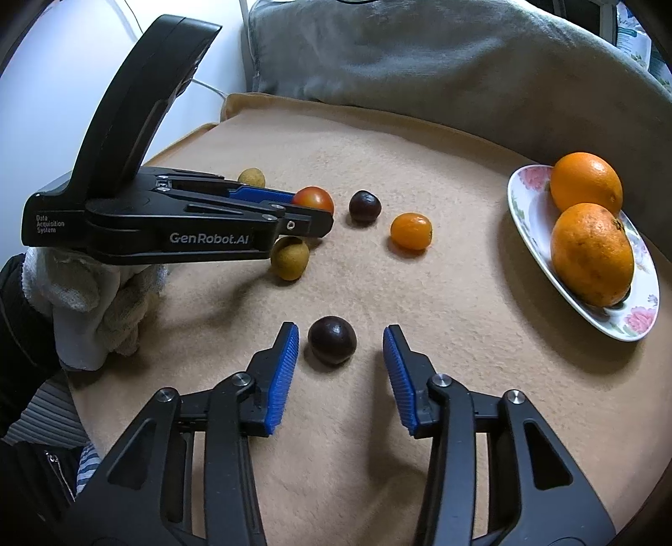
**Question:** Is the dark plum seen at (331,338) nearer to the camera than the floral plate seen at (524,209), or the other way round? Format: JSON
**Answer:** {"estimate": "dark plum"}

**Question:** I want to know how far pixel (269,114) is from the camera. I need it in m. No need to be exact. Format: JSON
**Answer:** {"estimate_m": 0.35}

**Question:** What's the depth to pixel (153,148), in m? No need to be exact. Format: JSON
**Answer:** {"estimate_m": 0.30}

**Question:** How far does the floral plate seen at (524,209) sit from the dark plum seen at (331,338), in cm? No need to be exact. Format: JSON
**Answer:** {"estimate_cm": 17}

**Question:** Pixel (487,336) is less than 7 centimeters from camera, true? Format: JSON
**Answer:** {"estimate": false}

